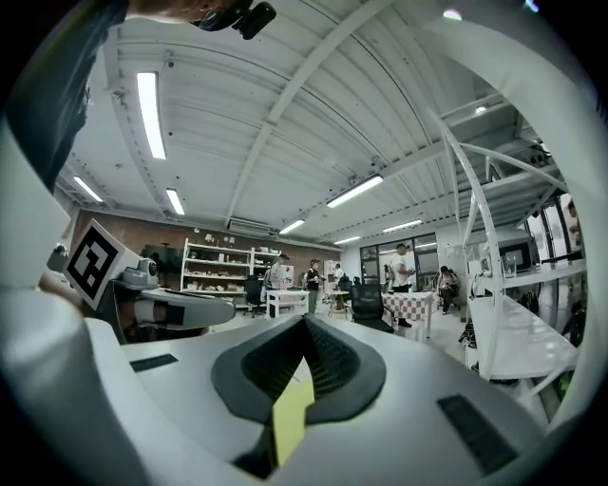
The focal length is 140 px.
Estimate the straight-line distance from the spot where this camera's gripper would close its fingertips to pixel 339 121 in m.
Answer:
2.07

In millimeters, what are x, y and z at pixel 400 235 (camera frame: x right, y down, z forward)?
(3119, -298, 4212)

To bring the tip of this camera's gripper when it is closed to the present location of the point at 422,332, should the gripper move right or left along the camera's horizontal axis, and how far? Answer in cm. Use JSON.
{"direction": "right", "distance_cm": 159.0}

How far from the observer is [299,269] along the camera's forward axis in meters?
5.25

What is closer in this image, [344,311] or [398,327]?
[398,327]

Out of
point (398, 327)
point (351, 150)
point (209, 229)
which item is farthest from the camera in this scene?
point (209, 229)

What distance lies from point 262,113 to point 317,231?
416.4cm

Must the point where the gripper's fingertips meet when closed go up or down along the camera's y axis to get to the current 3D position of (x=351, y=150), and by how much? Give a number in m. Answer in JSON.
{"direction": "up", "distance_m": 1.449}

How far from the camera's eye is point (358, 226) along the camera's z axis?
461.5cm

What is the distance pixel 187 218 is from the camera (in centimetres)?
366.2

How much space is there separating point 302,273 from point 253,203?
3062 mm

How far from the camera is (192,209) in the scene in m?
3.36

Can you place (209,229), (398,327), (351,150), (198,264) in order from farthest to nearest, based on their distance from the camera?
(209,229)
(198,264)
(398,327)
(351,150)

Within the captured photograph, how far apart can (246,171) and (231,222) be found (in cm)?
240.9

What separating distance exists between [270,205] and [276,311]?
2.49 metres

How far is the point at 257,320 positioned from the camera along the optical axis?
3.10 meters

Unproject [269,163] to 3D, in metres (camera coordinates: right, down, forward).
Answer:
(-0.588, -1.336, 2.143)

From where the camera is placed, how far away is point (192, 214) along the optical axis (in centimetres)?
351.6

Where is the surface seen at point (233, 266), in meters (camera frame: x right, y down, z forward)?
(-2.241, 0.665, 4.189)

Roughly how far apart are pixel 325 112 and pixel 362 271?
15.787ft

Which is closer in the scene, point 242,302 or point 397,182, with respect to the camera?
point 397,182

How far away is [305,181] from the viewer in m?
2.63

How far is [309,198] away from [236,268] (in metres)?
3.04

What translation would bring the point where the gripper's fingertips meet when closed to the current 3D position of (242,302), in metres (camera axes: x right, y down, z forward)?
(-1.873, 1.678, 3.864)

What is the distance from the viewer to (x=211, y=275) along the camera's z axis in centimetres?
345.1

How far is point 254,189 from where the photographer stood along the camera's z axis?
9.248ft

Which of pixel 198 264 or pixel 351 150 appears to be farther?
pixel 198 264
